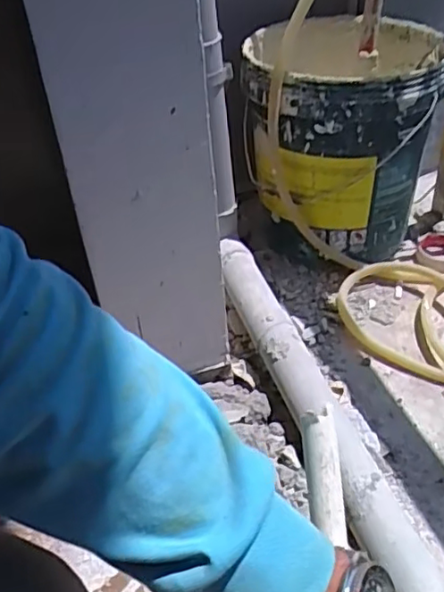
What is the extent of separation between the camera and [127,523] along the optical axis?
0.911 ft

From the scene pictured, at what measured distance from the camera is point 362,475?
625 millimetres

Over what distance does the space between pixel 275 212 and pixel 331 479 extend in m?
0.693

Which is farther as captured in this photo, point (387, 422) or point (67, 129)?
point (387, 422)

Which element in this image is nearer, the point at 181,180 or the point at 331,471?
the point at 331,471

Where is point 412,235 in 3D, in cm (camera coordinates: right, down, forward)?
(34.4, -11.0, 110.2)

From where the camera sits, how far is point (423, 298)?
94.5 centimetres

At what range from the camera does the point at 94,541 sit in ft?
0.924

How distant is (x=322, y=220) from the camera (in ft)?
3.157

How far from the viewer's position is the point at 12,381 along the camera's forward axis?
10.14 inches

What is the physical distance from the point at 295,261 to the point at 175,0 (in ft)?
1.879

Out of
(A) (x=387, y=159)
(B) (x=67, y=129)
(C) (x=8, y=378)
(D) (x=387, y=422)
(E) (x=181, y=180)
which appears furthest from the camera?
(A) (x=387, y=159)

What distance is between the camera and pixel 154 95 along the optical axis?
0.562m

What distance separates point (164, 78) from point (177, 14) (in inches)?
2.16

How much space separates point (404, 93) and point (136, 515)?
71.5 cm

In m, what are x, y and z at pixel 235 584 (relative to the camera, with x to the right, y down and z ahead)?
(0.006, 0.131, 0.274)

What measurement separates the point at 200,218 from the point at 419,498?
407 millimetres

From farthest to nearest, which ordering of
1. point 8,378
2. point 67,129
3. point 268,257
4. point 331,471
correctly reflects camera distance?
point 268,257
point 67,129
point 331,471
point 8,378

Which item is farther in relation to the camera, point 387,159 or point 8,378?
point 387,159

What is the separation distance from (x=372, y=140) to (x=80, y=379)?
2.289 feet

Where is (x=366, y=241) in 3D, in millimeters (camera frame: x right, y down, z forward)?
(229, -86, 969)

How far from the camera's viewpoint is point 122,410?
27.5cm

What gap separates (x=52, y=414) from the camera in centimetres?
26.1
